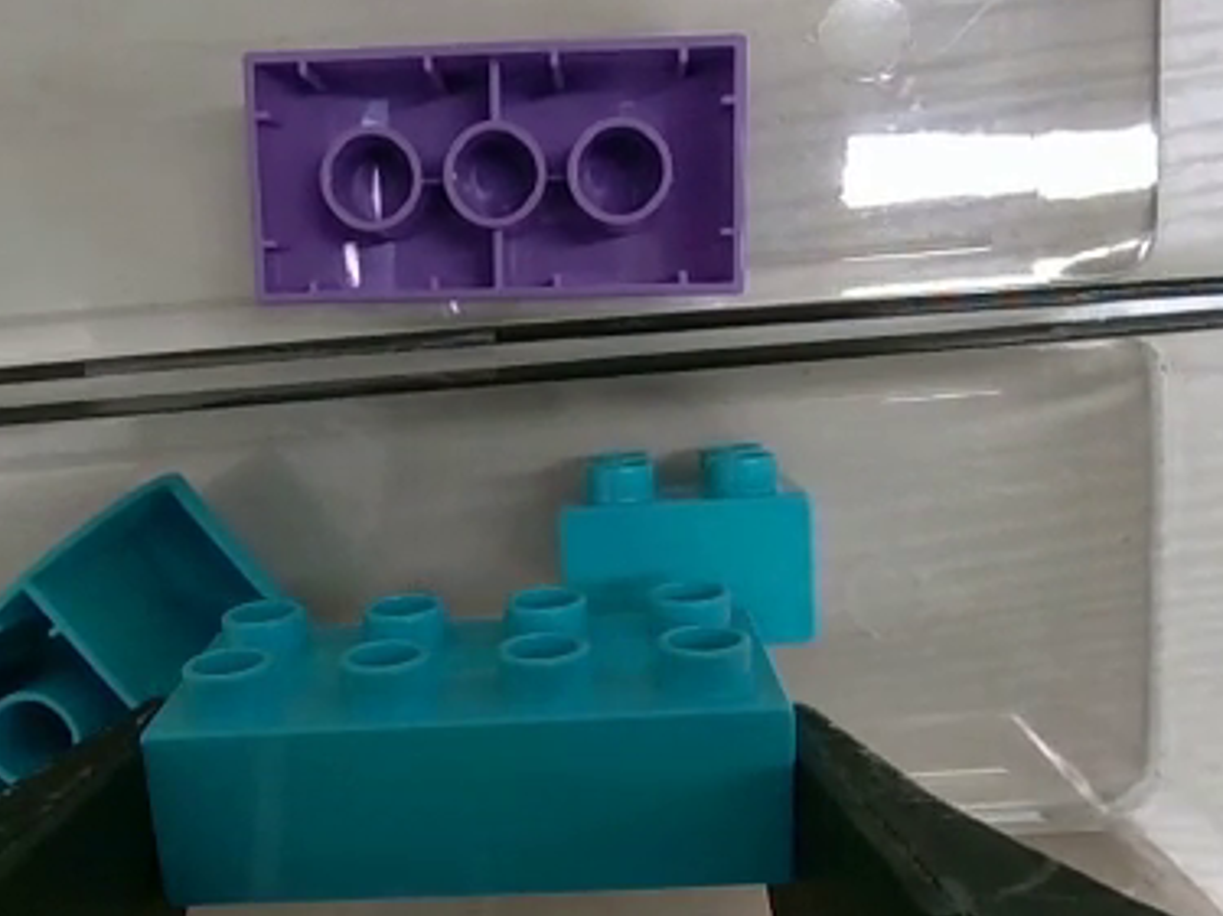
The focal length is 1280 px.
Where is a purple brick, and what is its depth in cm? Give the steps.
Location: (461, 171)
Edge pixels: (252, 179), (741, 163)
Apparent size = sqrt((741 - 252)^2 + (179 - 163)^2) = 489 px
Real size: about 6.3 cm
Depth = focal length * real size / apparent size = 1280 * 6.3 / 489 = 16.5 cm
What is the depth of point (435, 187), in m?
0.166
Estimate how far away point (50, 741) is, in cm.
16.3
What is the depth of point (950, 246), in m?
0.182
